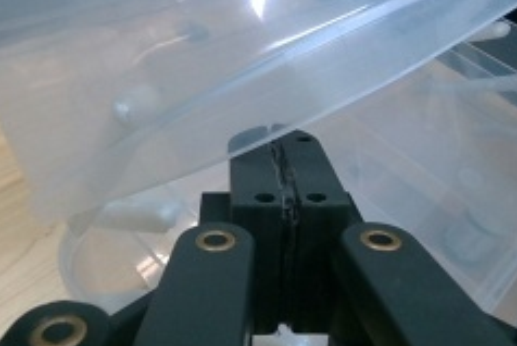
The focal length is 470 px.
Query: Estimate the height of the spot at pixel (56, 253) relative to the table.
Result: Relative to the table, the height of the spot at pixel (56, 253) is 0.0 cm.
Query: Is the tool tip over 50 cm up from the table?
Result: Nope.
